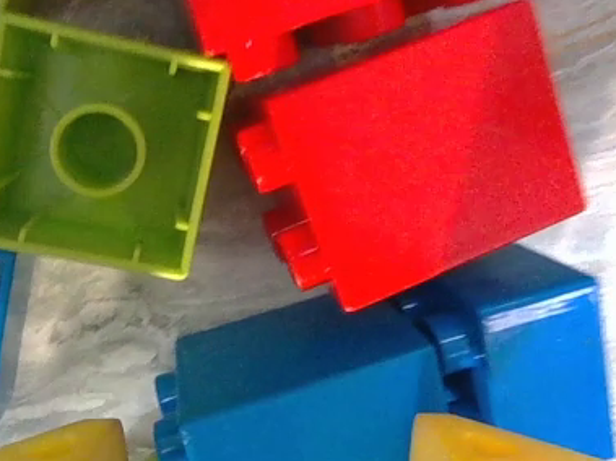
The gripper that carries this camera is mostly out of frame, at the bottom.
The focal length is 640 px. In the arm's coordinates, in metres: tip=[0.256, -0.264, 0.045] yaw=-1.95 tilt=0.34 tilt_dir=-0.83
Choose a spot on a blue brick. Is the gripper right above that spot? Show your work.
Blue brick: at (330, 424)
Going straight down, the gripper lands at: (265, 451)
Offset right in the picture ~ 0.009 m
Offset up in the picture ~ 0.005 m
Picture right, in the arm's axes = (cos(yaw), sin(yaw)) = (cos(-1.95), sin(-1.95)) = (-0.370, -0.929)
Picture up, in the arm's axes = (-sin(yaw), cos(yaw)) = (0.929, -0.370)
Move = offset right * picture right + offset up * picture up = 0.009 * (-0.370, -0.929) + 0.005 * (0.929, -0.370) = (0.001, -0.010) m
Goal = tip + move = (0.256, -0.264) + (0.001, -0.010) = (0.257, -0.274) m
Distance to move = sqrt(0.001**2 + (-0.010)**2) = 0.010 m
Lined up (within 0.02 m)? 0.010 < 0.02, so yes
